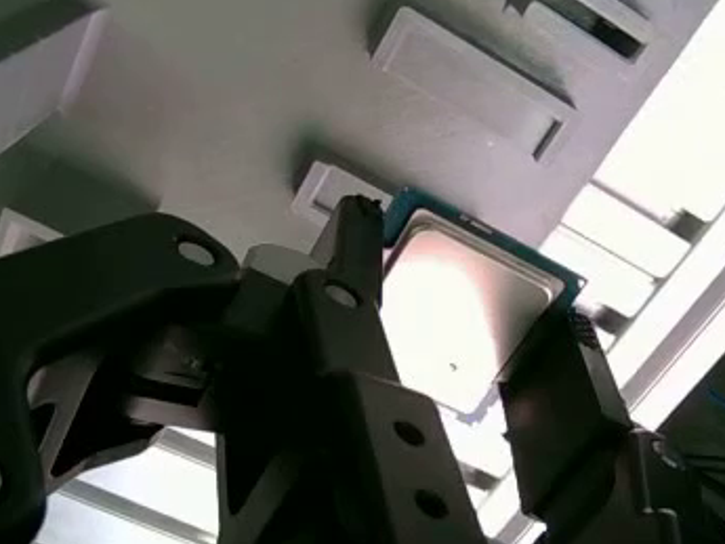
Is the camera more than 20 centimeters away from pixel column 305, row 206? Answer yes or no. Yes.
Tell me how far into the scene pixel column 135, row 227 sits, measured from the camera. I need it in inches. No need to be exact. About 4 inches.
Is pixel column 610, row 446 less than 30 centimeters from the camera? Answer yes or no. Yes.
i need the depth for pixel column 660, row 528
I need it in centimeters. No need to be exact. About 10 centimeters.
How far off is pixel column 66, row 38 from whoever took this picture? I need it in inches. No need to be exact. About 9 inches.
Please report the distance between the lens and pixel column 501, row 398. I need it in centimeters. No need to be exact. About 16 centimeters.
